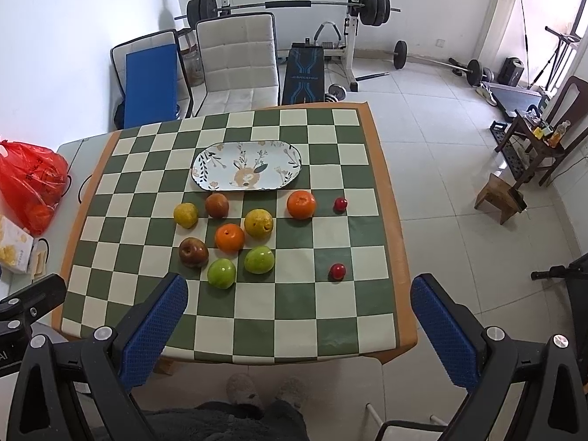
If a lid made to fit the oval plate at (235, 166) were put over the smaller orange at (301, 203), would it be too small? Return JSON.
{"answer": "no"}
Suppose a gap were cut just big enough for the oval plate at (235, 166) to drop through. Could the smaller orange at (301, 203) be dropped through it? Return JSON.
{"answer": "yes"}
